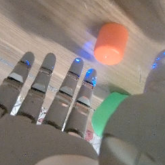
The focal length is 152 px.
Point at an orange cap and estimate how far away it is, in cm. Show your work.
Position in the image: (110, 43)
Opposite edges: (96, 39), (125, 48)
Apparent size = sqrt((125 - 96)^2 + (48 - 39)^2) = 30 px
Real size ≈ 2.6 cm
Distance = focal length * real size / apparent size = 152 * 2.6 / 30 = 13.2 cm
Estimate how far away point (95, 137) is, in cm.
67.7
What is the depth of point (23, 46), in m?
0.236
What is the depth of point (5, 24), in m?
0.201
